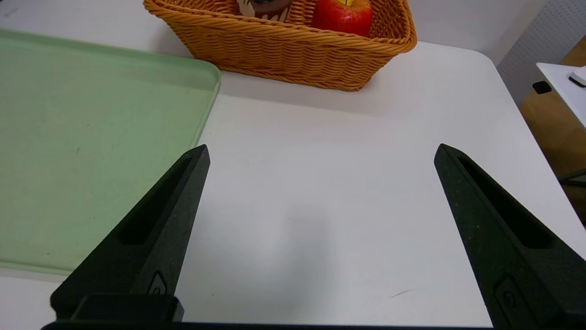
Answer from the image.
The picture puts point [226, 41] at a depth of 328 mm.
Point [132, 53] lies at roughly 369 mm from the camera.
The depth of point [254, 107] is 350 mm.
